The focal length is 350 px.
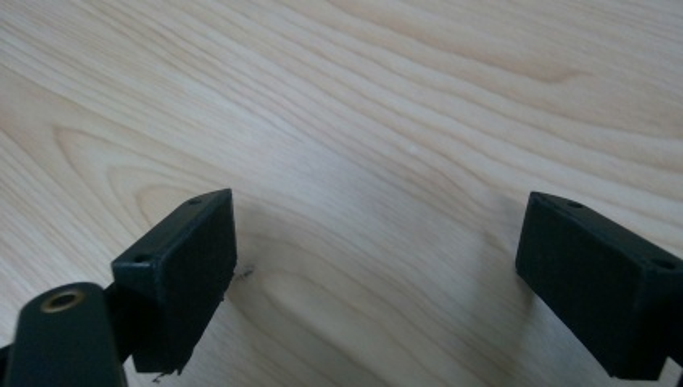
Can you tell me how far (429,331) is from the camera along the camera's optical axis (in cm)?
9.6

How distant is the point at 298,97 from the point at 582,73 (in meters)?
0.11

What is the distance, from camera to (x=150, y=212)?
11.3 centimetres

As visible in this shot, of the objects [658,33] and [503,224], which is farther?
[658,33]

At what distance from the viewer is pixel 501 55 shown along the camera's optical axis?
0.466 ft

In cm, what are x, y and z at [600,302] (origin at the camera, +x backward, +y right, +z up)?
(-6.7, 5.0, -2.1)

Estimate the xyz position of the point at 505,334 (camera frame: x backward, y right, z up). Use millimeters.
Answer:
(-96, 45, -39)

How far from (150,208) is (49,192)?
36mm

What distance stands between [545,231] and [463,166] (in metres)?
0.04

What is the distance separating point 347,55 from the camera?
5.63 inches

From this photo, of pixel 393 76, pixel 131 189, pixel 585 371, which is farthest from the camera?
pixel 393 76

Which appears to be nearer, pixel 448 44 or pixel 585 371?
pixel 585 371

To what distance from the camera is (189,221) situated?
0.07 metres

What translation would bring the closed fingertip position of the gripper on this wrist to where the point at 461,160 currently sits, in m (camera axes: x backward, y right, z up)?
(-0.008, 0.033, 0.018)

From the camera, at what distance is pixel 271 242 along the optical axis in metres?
0.11

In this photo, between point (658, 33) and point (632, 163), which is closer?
point (632, 163)

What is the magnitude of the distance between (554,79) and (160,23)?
0.17 meters

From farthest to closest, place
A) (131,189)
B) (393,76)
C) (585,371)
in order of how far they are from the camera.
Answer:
(393,76) → (131,189) → (585,371)

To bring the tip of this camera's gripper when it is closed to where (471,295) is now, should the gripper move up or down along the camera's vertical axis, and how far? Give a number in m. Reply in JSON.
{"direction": "down", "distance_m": 0.023}

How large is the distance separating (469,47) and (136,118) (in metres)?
0.14

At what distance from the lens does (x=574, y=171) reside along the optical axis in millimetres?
118

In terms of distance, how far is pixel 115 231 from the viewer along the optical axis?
4.35 inches

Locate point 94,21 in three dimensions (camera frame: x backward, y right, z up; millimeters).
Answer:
(-155, -110, 77)

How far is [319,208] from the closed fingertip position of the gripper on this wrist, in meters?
0.02

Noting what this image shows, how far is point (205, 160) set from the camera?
122 mm

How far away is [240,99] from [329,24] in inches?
2.07

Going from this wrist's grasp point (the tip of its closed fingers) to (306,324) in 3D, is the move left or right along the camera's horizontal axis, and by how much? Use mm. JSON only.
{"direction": "left", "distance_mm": 18}
